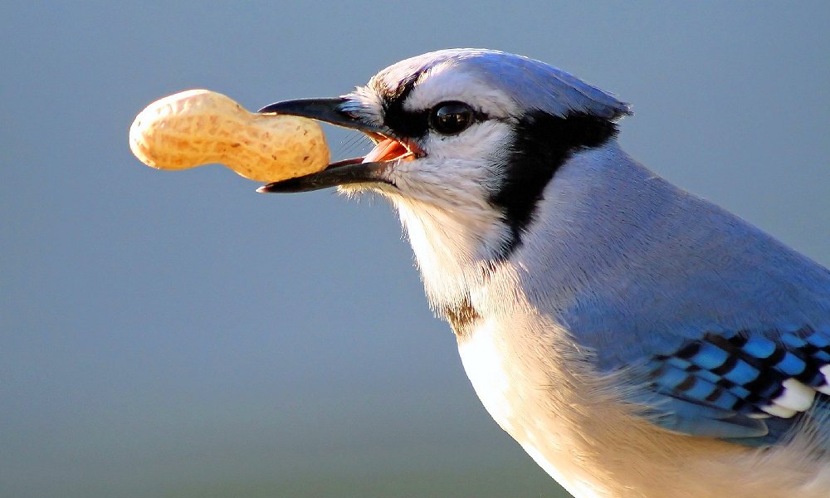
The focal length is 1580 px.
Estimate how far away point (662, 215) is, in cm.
31.8
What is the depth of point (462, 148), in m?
0.31
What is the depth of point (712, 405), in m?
0.30
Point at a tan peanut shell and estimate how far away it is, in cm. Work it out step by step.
Location: (226, 138)
Endpoints: (131, 126), (327, 151)
Span in the image = sqrt((327 - 131)^2 + (151 - 126)^2) = 198 px
True span: about 3.9 cm
Depth = focal length * true span / span in the image = 1580 * 3.9 / 198 = 31.1 cm
